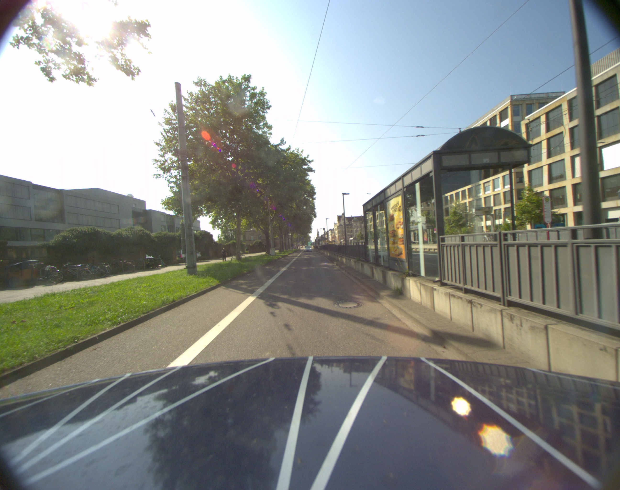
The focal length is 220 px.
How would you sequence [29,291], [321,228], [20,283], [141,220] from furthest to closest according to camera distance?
[141,220] > [321,228] > [20,283] > [29,291]

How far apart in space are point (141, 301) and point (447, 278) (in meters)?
8.08

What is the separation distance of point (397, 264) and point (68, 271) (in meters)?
18.0

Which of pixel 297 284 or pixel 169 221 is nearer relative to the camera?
pixel 297 284

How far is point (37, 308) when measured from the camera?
6.48m

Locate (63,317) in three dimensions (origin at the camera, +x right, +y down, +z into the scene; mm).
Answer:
(-6295, 1769, 5530)

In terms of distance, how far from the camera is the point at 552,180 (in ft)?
104

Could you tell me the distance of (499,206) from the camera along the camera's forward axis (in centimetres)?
5236

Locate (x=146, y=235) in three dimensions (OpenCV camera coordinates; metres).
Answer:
(-15.38, -1.09, 20.35)

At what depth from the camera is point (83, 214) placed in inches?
1920

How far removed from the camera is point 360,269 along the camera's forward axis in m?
10.2

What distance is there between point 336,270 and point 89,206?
213ft

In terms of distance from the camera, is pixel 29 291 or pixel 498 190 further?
pixel 498 190

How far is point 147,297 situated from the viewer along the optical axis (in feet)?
23.0

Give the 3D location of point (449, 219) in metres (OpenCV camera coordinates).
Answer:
(27.06, -5.38, 42.56)

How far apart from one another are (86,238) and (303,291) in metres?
17.1

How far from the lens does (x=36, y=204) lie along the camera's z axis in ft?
134

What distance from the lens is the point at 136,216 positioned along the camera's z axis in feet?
229

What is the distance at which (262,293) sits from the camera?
305 inches

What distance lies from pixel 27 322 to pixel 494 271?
9583 mm

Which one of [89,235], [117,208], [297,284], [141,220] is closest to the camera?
[297,284]

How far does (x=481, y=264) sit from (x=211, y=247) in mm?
36494

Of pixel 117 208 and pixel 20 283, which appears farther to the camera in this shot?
pixel 117 208
